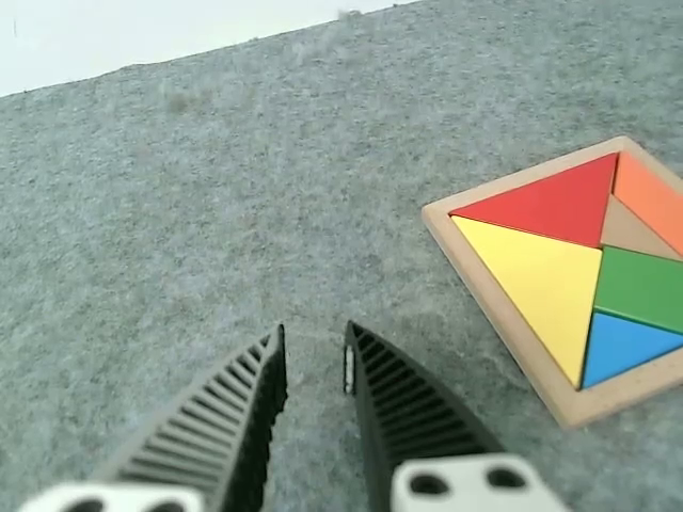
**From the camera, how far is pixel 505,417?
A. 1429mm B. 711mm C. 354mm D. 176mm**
D

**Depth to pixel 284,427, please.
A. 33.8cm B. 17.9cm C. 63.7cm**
B

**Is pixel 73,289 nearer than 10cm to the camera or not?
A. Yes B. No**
B

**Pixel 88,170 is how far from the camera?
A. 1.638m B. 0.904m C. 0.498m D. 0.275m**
D

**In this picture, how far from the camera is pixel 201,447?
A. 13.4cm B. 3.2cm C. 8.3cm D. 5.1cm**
C

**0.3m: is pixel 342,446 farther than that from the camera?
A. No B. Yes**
A

